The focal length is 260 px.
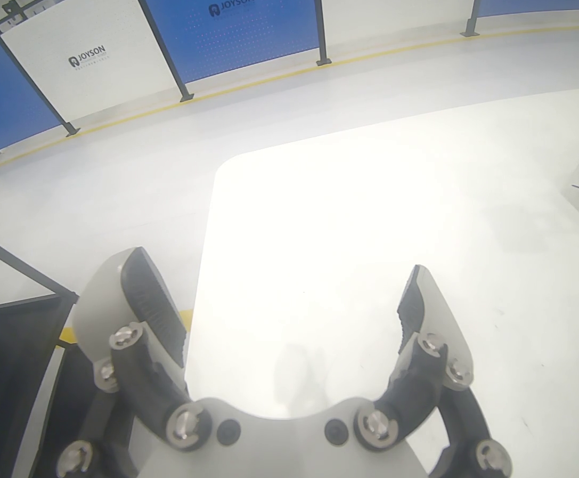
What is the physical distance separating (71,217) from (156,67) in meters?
1.74

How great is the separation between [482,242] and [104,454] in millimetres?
336

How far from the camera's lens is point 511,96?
1661 mm

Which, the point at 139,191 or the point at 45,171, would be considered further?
the point at 45,171

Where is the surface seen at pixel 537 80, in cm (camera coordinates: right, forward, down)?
(178.2, 174.0, -114.4)

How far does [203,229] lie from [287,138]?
0.90 metres

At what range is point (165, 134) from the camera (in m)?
2.27

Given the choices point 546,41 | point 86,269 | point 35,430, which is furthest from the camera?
point 546,41

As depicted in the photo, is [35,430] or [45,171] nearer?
[35,430]

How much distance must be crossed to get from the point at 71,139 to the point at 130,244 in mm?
2282

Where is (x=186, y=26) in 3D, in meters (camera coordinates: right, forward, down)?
(-0.925, 2.300, -1.909)

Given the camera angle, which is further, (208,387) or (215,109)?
(215,109)

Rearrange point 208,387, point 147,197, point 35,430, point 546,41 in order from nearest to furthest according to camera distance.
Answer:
point 208,387, point 35,430, point 147,197, point 546,41

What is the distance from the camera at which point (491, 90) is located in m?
1.75

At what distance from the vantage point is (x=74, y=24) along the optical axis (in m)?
2.14

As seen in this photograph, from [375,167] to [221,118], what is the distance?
7.209 ft

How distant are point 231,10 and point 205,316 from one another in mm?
2899

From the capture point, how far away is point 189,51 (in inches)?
96.85

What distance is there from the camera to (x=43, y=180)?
224.2cm

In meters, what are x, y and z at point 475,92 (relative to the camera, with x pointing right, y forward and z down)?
(1.296, 1.766, -1.020)

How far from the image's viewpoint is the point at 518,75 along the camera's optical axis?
5.965 ft

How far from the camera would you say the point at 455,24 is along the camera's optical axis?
96.65 inches

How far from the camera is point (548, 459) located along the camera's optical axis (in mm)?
149
